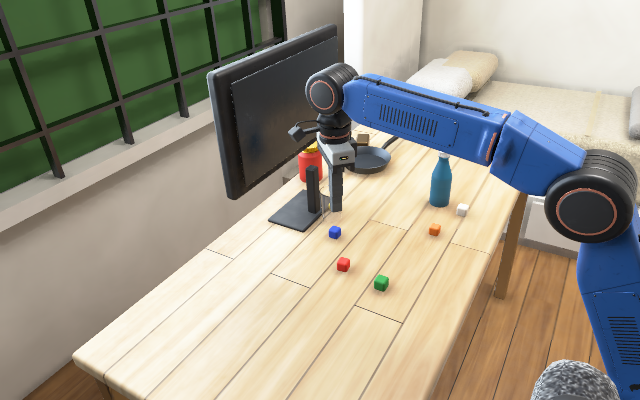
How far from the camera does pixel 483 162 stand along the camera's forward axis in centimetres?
78.4

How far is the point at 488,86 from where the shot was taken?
274.9 cm

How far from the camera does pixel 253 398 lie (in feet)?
2.92

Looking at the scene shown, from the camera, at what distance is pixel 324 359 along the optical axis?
96.0 centimetres

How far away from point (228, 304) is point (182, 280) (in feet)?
0.53

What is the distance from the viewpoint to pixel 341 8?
3.11m

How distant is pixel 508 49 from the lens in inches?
109.39

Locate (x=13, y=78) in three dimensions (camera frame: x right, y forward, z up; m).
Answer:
(-0.994, 1.518, 0.394)

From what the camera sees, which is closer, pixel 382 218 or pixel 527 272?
pixel 382 218

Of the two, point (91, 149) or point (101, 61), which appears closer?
point (101, 61)

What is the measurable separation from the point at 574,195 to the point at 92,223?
1720mm

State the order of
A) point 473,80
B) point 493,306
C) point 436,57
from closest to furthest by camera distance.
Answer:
point 493,306 → point 473,80 → point 436,57

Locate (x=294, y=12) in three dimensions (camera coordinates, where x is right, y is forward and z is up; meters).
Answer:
(-0.145, 2.668, 1.069)

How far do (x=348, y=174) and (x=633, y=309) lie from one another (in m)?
1.00

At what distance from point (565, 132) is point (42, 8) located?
2.17 metres

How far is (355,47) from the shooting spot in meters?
2.35

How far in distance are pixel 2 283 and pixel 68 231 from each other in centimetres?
27.2

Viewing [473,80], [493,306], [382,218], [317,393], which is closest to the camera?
[317,393]

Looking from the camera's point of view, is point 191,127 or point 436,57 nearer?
point 191,127

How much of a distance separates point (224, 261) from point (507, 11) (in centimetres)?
232.3

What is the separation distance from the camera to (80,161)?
1705 millimetres

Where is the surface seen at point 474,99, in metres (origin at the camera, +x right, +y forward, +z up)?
(0.851, 2.578, 0.553)

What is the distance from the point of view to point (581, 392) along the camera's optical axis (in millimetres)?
505
